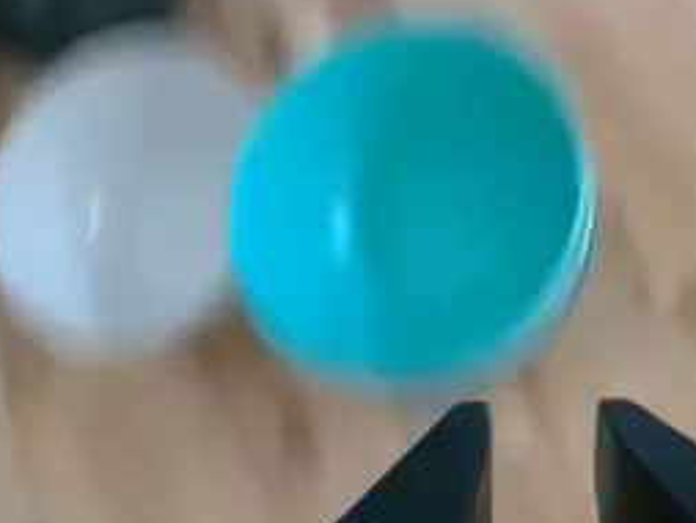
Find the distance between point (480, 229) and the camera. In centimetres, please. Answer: 39.2 cm.
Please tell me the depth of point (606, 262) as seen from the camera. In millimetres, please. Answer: 437 mm.
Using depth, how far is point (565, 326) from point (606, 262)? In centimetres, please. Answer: 3.8 cm.
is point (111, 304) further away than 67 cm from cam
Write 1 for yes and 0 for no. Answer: 0
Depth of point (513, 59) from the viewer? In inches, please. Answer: 14.4 in.
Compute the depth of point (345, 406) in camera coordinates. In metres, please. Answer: 0.466 m.
